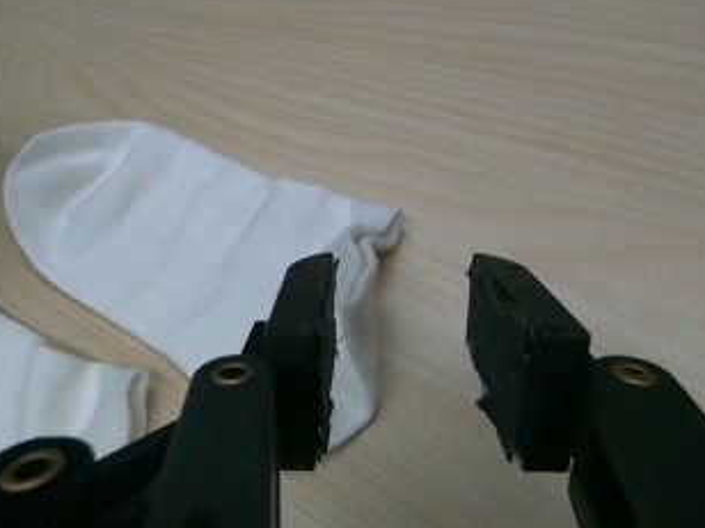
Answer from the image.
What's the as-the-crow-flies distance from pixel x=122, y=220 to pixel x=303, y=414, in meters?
About 0.168 m, straight-line.

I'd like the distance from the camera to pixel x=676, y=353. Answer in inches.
I'd say 5.6 in.

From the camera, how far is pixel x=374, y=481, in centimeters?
The depth is 13.9 cm.

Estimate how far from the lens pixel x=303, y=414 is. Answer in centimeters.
Somewhere near 7.5 cm.

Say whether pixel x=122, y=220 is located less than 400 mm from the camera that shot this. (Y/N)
Y

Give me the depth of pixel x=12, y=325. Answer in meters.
Its depth is about 0.186 m.

